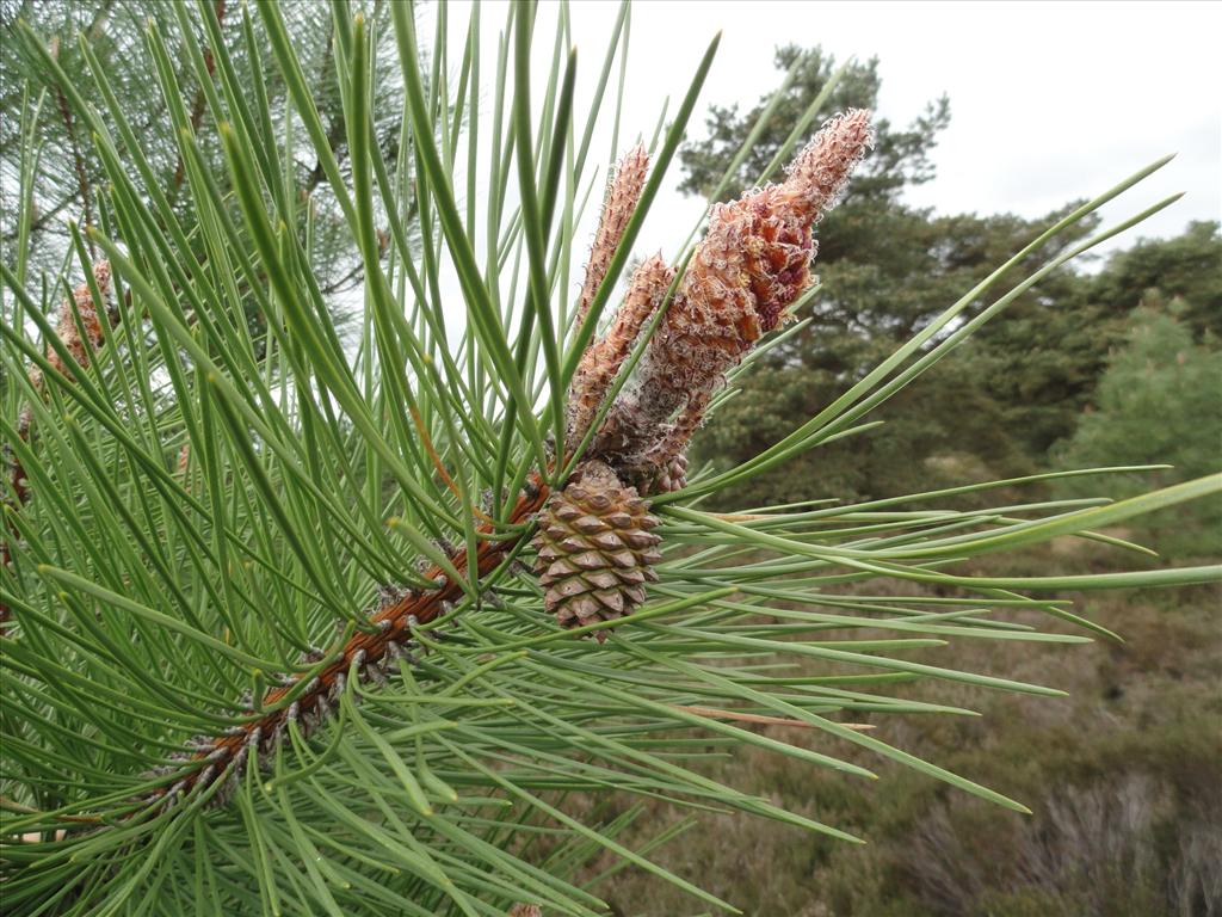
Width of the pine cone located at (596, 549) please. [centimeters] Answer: 2.2 cm
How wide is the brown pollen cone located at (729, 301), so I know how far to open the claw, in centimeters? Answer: 1.7 cm
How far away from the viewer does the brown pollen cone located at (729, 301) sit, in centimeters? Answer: 13.4 cm
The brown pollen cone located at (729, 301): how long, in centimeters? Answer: 7.0 cm
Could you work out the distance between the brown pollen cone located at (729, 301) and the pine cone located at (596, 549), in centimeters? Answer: 4.7 cm
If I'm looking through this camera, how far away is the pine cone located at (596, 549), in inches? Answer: 5.8 in
